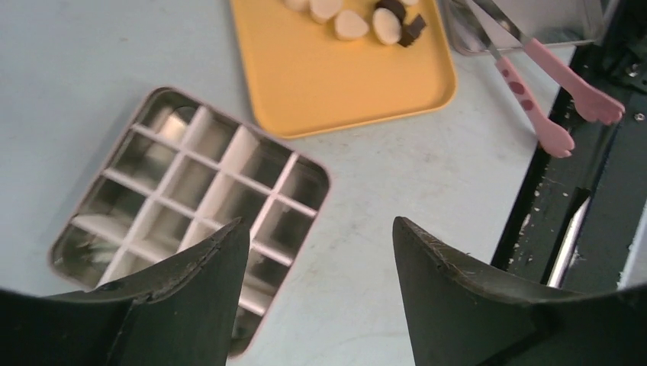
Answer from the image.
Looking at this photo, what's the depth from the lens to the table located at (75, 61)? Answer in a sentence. In this image, the depth of the table located at (75, 61) is roughly 33.6 centimeters.
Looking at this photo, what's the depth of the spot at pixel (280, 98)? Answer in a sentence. In this image, the depth of the spot at pixel (280, 98) is roughly 34.8 centimeters.
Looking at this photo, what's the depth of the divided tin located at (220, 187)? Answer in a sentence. In this image, the depth of the divided tin located at (220, 187) is roughly 29.4 centimeters.
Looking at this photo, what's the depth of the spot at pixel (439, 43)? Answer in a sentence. In this image, the depth of the spot at pixel (439, 43) is roughly 36.4 centimeters.
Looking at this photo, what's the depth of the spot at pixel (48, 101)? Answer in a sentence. In this image, the depth of the spot at pixel (48, 101) is roughly 32.9 centimeters.
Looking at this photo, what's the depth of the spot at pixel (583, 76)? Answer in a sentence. In this image, the depth of the spot at pixel (583, 76) is roughly 38.2 centimeters.
